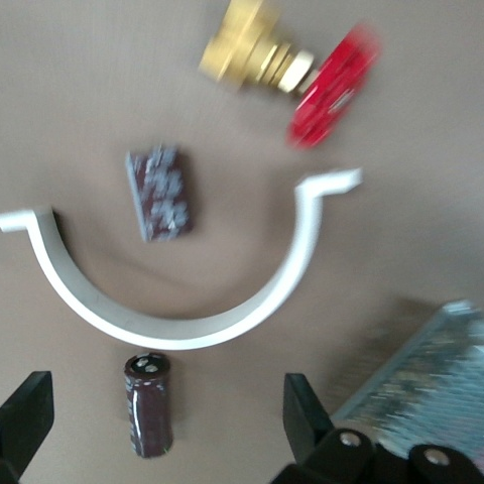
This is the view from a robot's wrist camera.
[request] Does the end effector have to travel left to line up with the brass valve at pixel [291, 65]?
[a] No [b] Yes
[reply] a
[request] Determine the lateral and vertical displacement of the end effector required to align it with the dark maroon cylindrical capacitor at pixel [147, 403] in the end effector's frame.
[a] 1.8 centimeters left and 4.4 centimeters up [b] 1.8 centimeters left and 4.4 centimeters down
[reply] b
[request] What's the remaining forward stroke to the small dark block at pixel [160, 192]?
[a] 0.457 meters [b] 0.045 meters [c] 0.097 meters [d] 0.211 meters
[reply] b
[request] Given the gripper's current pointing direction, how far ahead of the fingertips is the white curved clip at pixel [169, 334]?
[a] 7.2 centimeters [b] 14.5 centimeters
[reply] a
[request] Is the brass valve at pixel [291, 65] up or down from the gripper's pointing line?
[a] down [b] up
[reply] b
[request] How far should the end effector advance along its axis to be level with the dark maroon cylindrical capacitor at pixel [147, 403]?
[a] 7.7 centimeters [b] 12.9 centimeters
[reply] a
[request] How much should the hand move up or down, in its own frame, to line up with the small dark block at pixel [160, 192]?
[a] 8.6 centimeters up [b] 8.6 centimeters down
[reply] a
